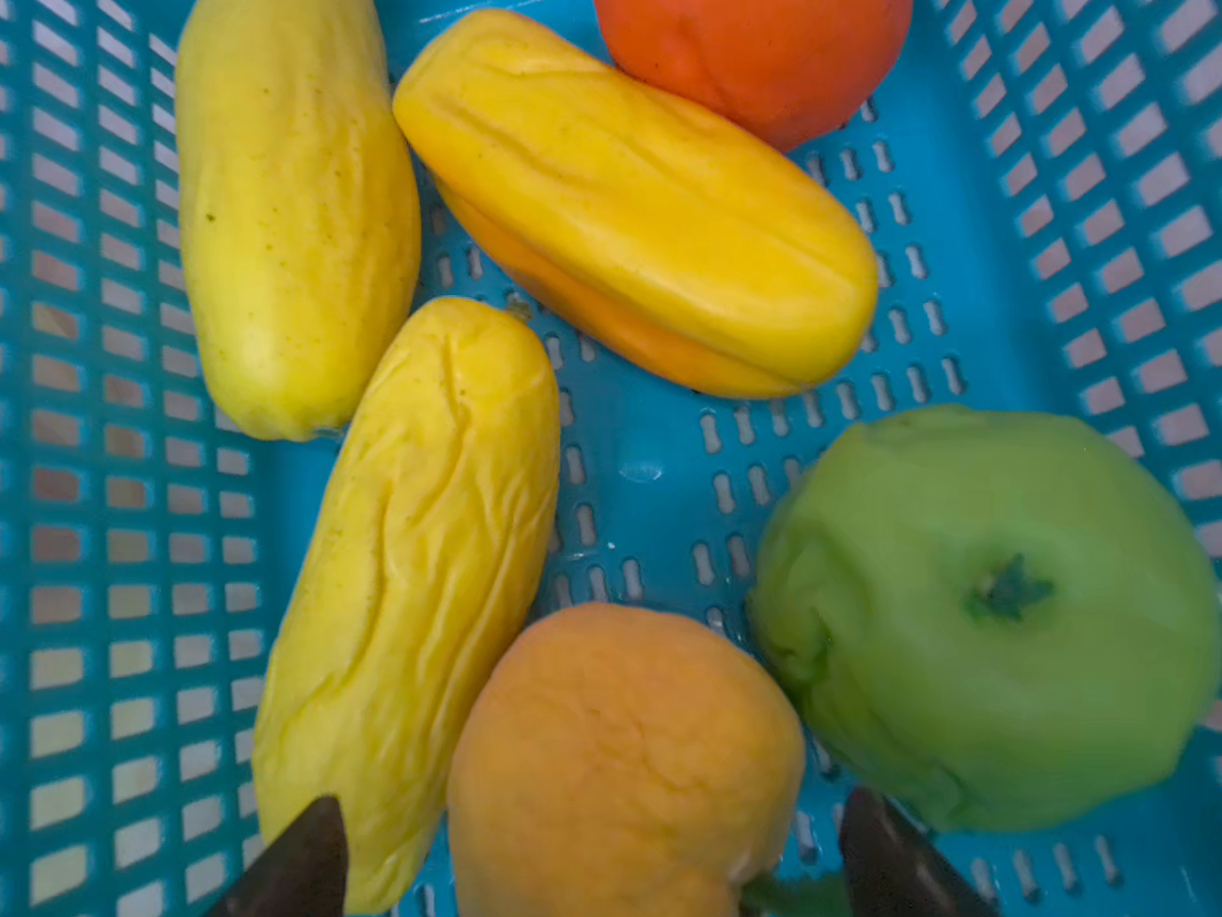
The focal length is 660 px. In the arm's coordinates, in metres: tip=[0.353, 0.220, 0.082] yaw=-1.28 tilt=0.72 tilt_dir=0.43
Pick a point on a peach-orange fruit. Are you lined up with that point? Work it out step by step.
Peach-orange fruit: at (620, 812)
Spot straight below the gripper: (589, 839)
Error right in the image: about 0.006 m
Error up in the image: about 0.005 m
Image right, in the arm's axes = (cos(yaw), sin(yaw)) = (cos(-1.28), sin(-1.28)) = (0.287, -0.958)
Image up, in the arm's axes = (-sin(yaw), cos(yaw)) = (0.958, 0.287)
Move = error right * image right + error up * image up = 0.006 * (0.287, -0.958) + 0.005 * (0.958, 0.287) = (0.007, -0.004) m
Goal = tip + move = (0.353, 0.220) + (0.007, -0.004) = (0.360, 0.216) m
Length of the move = sqrt(0.007^2 + (-0.004)^2) = 0.008 m
Lined up (within 0.02 m)? 0.008 < 0.02, so yes
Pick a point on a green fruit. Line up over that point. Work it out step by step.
Green fruit: at (987, 606)
Spot straight below the gripper: (589, 839)
Error right in the image: about 0.056 m
Error up in the image: about 0.031 m
Image right, in the arm's axes = (cos(yaw), sin(yaw)) = (cos(-1.28), sin(-1.28)) = (0.287, -0.958)
Image up, in the arm's axes = (-sin(yaw), cos(yaw)) = (0.958, 0.287)
Move = error right * image right + error up * image up = 0.056 * (0.287, -0.958) + 0.031 * (0.958, 0.287) = (0.046, -0.045) m
Goal = tip + move = (0.353, 0.220) + (0.046, -0.045) = (0.399, 0.175) m
Length of the move = sqrt(0.046^2 + (-0.045)^2) = 0.064 m
Lined up already (within 0.02 m)? 0.064 >= 0.02, so no
